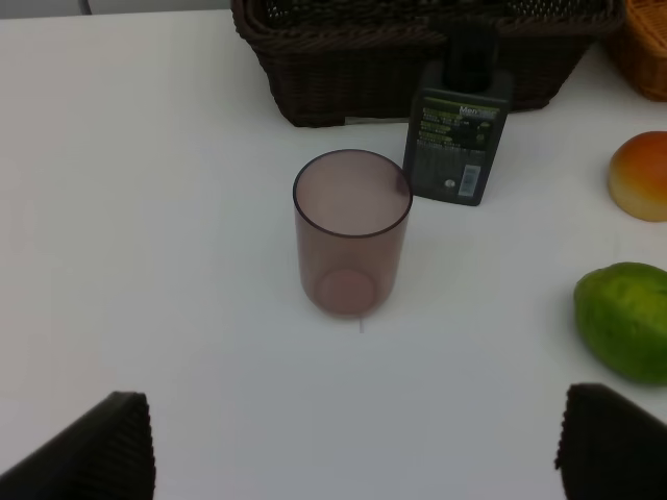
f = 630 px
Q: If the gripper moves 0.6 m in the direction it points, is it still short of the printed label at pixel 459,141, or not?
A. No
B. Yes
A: A
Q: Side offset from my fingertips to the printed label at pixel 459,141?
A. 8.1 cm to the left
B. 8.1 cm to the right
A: B
